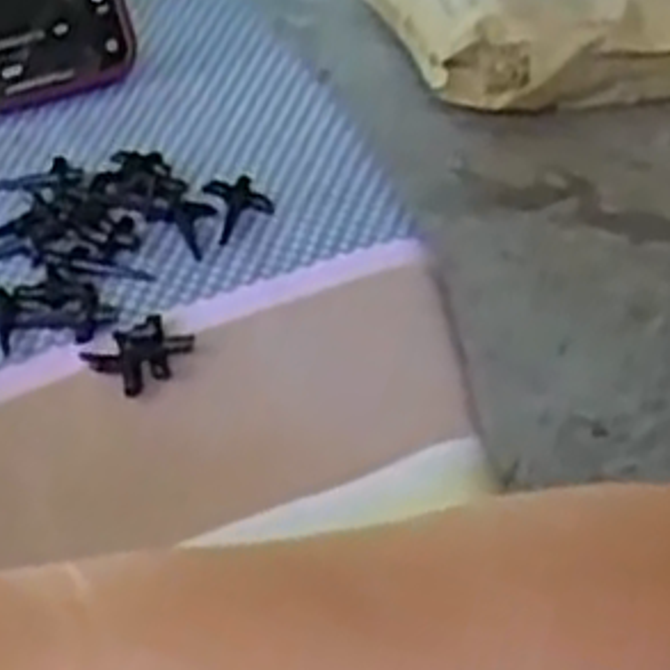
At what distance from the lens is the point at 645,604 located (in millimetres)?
302

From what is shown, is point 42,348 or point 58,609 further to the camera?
point 42,348

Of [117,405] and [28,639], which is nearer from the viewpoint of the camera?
[28,639]

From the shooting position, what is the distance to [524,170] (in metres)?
2.049

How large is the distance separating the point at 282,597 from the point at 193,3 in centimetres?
38.0

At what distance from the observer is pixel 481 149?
2.085 meters

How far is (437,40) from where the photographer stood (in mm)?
2202

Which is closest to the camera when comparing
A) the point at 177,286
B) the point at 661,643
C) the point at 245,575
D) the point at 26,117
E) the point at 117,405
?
the point at 245,575

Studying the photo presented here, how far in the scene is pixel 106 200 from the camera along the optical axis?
490 mm

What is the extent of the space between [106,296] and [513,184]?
1.623 m

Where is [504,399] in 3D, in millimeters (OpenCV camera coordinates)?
(180, 69, 1682)

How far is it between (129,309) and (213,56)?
0.155 metres

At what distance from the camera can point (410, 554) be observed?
0.280 metres

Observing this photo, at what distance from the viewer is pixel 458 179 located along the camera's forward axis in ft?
6.743

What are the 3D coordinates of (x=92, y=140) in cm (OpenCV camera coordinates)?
(-8.3, -6.7, 52.9)

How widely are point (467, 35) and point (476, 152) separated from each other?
18.4 centimetres

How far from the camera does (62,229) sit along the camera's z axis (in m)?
0.476

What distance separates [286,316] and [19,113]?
0.154m

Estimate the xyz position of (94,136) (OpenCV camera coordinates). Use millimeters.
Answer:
(-83, -69, 532)

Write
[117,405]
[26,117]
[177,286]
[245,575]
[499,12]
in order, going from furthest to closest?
1. [499,12]
2. [26,117]
3. [177,286]
4. [117,405]
5. [245,575]

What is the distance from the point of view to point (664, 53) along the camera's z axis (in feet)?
7.026

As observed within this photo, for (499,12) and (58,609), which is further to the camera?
(499,12)

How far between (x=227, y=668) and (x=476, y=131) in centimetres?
190.9
